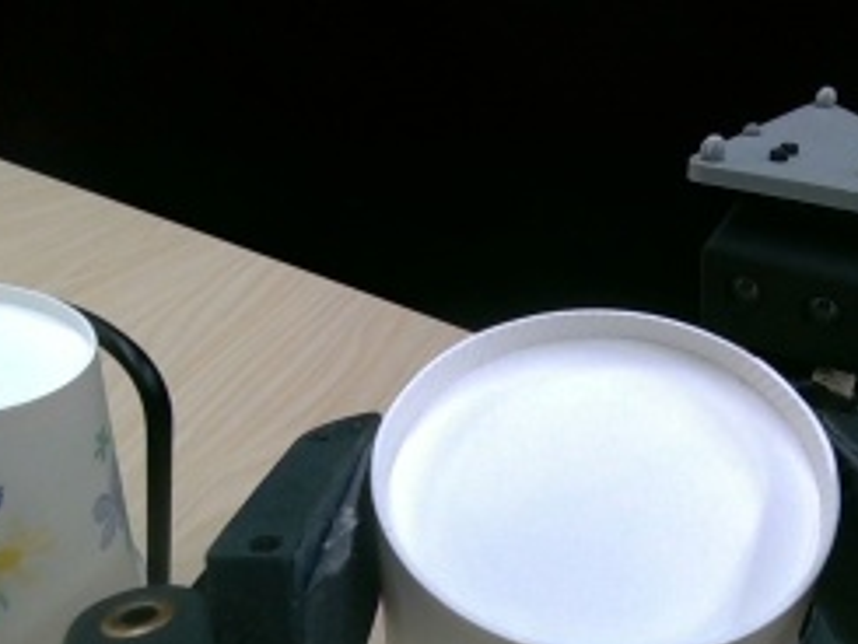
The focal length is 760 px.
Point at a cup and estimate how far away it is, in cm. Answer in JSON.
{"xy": [600, 484], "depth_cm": 8.5}
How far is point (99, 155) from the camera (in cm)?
110.2
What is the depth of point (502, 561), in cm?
7.9
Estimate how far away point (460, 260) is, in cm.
98.0
